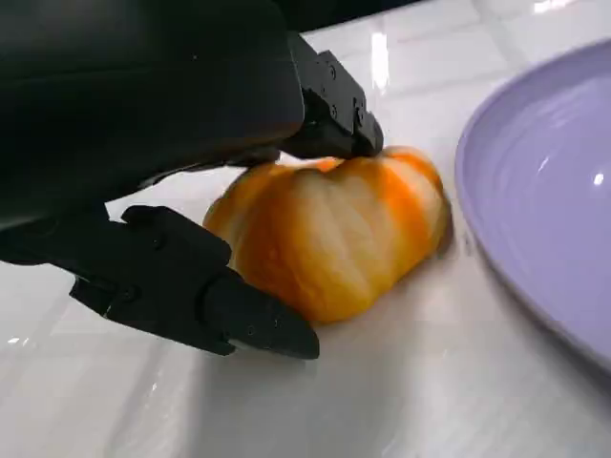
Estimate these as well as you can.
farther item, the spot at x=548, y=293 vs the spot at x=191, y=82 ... The spot at x=548, y=293.
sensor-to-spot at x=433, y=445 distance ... 11.0 centimeters.
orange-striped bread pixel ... x=334, y=234
